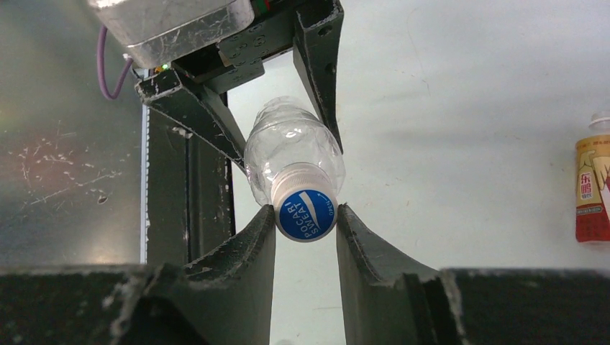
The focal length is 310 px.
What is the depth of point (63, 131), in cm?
48.1
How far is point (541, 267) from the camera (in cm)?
39.9
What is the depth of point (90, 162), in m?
0.465
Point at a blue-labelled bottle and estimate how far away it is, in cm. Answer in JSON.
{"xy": [295, 168], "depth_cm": 15.3}
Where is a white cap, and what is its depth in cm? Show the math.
Location: (303, 197)
Endpoints: (297, 163), (312, 241)
Size in the image = √((312 − 297)² + (241 − 163)²) = 79 px
Actual size ≈ 3.8 cm
Distance = focal length × actual size ÷ size in the image = 310 × 3.8 ÷ 79 = 14.9 cm
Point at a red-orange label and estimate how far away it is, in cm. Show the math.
Location: (591, 146)
Endpoints: (592, 136), (592, 240)
Size in the image = 240 − 136 = 104 px
Actual size ≈ 13.3 cm
Distance = focal length × actual size ÷ size in the image = 310 × 13.3 ÷ 104 = 39.6 cm
